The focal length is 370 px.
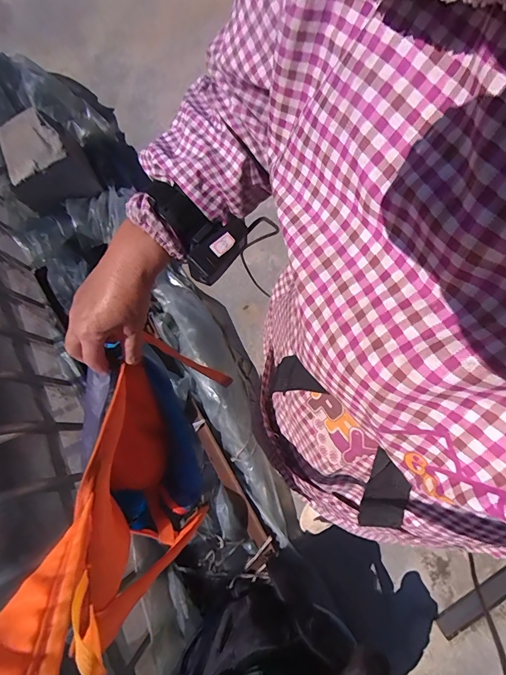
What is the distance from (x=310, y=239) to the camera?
0.207 meters

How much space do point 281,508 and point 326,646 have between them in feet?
1.198

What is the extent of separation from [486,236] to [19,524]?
0.968 metres

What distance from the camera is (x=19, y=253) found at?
1.533 m

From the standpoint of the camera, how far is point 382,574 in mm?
1155

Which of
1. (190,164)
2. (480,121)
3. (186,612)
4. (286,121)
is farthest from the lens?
(186,612)

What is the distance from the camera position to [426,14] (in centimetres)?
14.5

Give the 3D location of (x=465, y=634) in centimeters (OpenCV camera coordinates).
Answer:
(62.7, 87.8, 110.4)

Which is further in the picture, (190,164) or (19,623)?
(190,164)

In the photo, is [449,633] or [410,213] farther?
[449,633]

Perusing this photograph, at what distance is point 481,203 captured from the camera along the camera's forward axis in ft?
0.404

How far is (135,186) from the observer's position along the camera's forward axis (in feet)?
4.890

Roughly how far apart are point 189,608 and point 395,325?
3.690 feet

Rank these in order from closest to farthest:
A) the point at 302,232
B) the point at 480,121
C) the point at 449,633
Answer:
the point at 480,121 < the point at 302,232 < the point at 449,633

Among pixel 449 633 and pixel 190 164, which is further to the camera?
pixel 449 633

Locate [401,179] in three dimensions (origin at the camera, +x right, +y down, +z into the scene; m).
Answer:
(0.061, -0.065, 0.154)

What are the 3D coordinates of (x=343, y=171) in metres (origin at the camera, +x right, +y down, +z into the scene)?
(0.044, -0.080, 0.181)

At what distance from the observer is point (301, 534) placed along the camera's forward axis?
45.80 inches

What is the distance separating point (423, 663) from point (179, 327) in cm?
123.8

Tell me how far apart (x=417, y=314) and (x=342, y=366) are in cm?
4.2

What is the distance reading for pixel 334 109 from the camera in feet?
0.585

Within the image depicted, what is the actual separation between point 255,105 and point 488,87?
22.4 cm

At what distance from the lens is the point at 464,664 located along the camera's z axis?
1.095m
